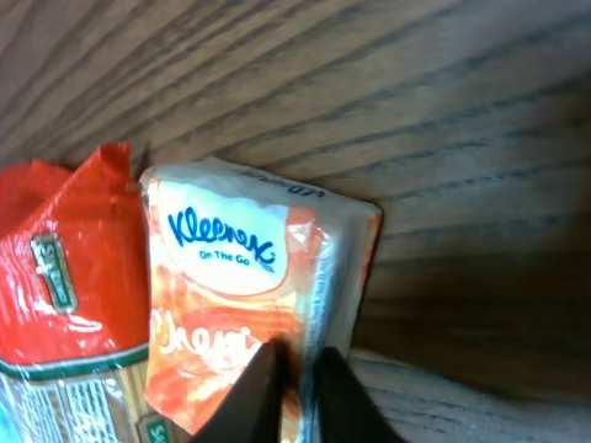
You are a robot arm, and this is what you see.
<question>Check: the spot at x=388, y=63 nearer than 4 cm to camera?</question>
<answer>no</answer>
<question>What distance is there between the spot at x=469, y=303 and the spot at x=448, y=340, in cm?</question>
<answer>approx. 1.1 cm</answer>
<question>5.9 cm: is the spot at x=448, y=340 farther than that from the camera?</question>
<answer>yes</answer>
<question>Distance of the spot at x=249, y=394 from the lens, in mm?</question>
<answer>approx. 68 mm</answer>
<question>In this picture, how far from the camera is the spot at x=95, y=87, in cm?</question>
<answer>approx. 13.9 cm</answer>
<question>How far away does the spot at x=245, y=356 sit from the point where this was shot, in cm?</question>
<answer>approx. 9.3 cm</answer>
